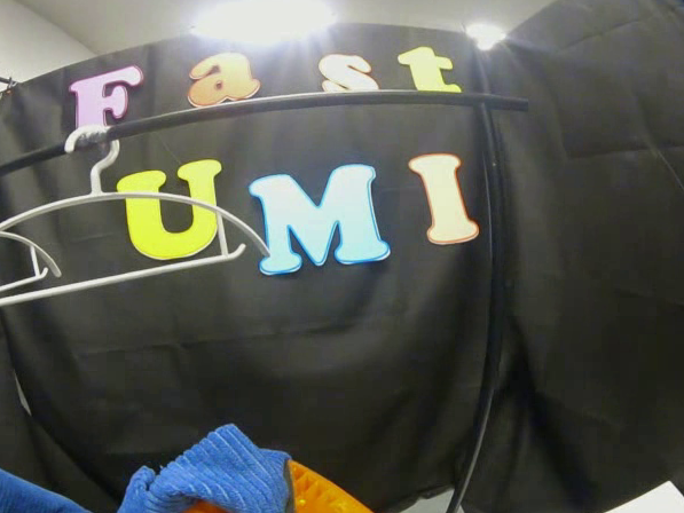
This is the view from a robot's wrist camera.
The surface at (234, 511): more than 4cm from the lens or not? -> yes
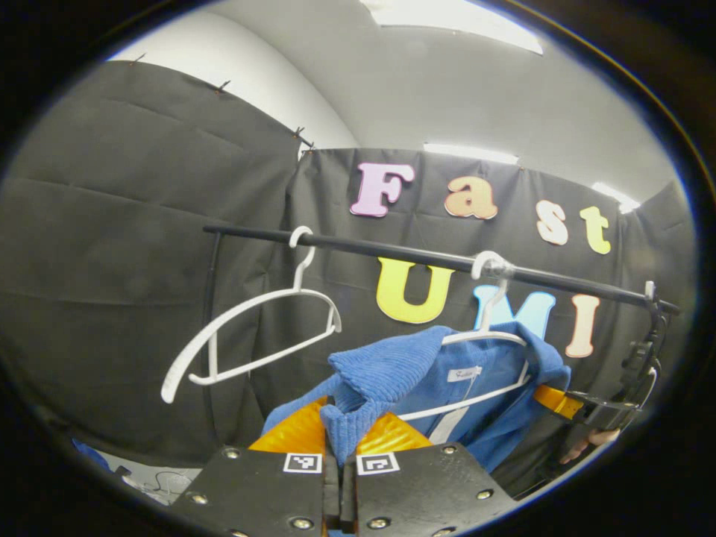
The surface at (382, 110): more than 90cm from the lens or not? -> yes
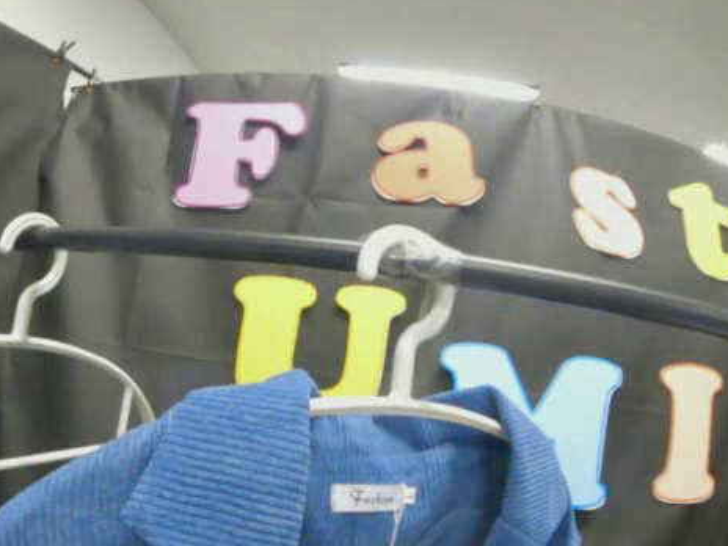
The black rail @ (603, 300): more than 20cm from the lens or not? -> yes
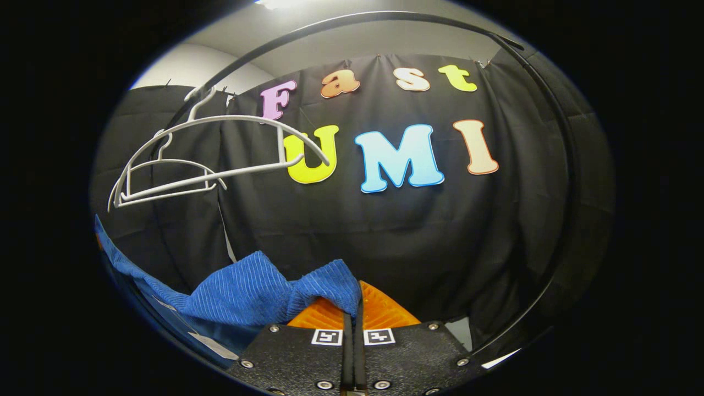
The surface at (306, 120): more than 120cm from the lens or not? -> no
